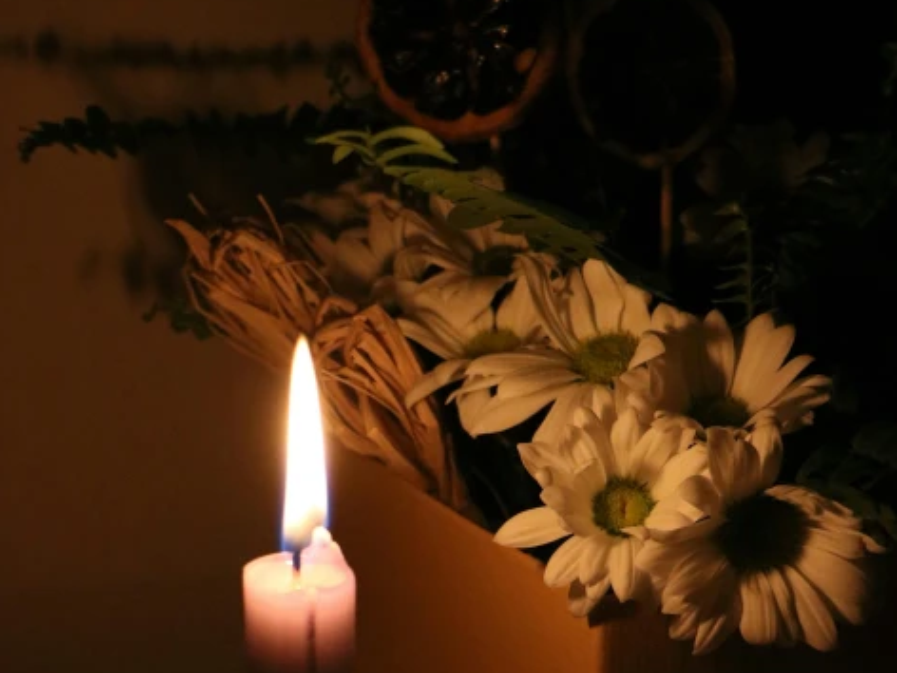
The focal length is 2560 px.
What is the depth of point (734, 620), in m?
0.57
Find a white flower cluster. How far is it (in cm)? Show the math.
Position in the image: (622, 426)
Endpoints: (341, 194), (858, 620)
Size in the image = √((858 - 341)² + (620 - 194)²) = 670 px
Physical size ≈ 15.2 cm
Depth = focal length × physical size / size in the image = 2560 × 15.2 / 670 = 58.1 cm
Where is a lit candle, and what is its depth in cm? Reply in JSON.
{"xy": [301, 651], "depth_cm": 51.5}
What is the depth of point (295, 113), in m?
0.75
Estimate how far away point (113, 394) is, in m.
0.78
